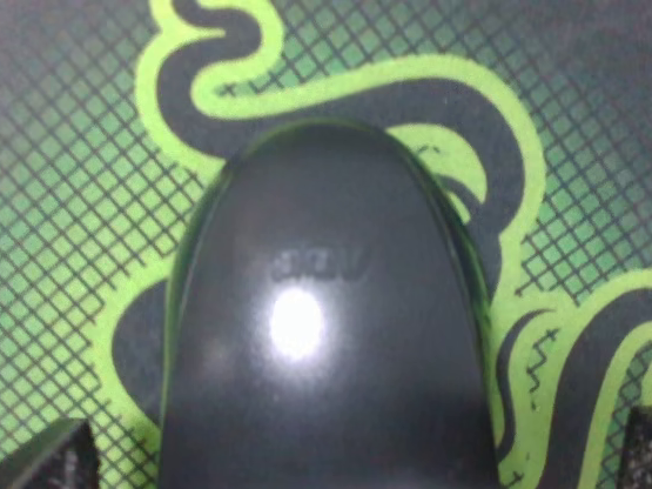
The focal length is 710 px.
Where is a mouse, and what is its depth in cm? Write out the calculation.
Location: (326, 353)
Edges: (168, 343), (482, 343)
Span in pixels = 482 - 168 = 314 px
Real span: about 4.8 cm
Depth = focal length * real span / span in pixels = 710 * 4.8 / 314 = 10.9 cm
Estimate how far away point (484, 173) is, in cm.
12.7
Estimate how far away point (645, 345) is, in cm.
13.8
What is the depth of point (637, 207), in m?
0.13
